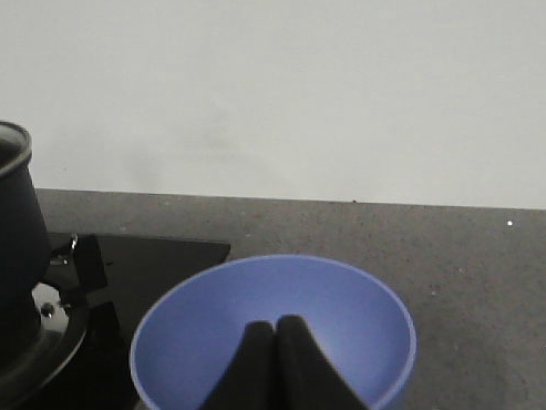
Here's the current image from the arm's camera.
What depth does the camera see the spot at (521, 44) at in metres? Digits only.
0.475
Need the camera-distance difference: the spot at (171, 223) minus the spot at (455, 256). I need it in metres. Digits only.
0.088
Between the spot at (171, 223) and the spot at (502, 161), what's the distance in metres? Digits only.
0.332
What depth does the camera see the spot at (294, 212) at in metres? Digits only.
0.552
What's the camera's distance to the spot at (460, 34) in metres? Digits only.
0.483
